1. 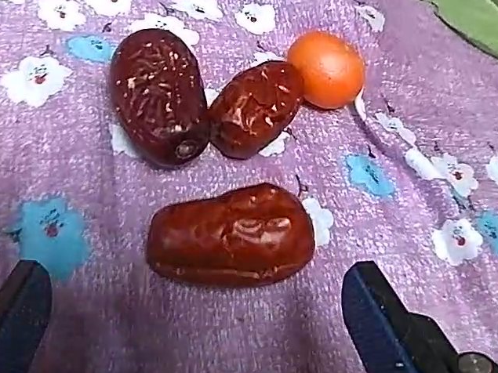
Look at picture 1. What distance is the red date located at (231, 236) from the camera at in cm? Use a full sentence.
The camera sees the red date located at (231, 236) at a depth of 13.1cm.
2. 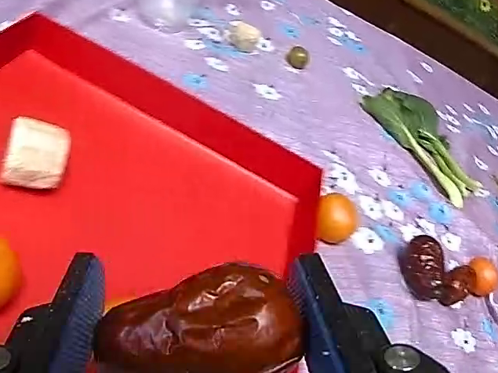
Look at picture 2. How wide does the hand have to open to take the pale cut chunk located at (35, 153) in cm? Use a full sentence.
To fit around the pale cut chunk located at (35, 153), the fingers should spread 3.3cm.
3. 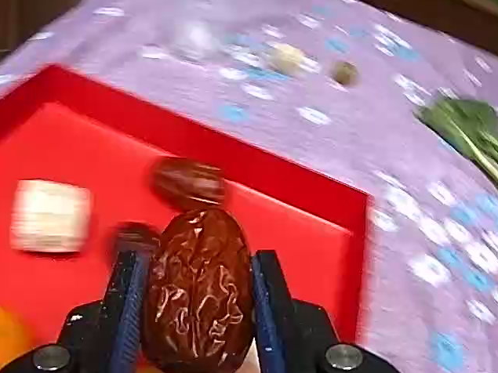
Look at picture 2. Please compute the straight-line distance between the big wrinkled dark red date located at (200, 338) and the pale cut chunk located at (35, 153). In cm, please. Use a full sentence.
The 3D distance between the big wrinkled dark red date located at (200, 338) and the pale cut chunk located at (35, 153) comes to 16.5cm.
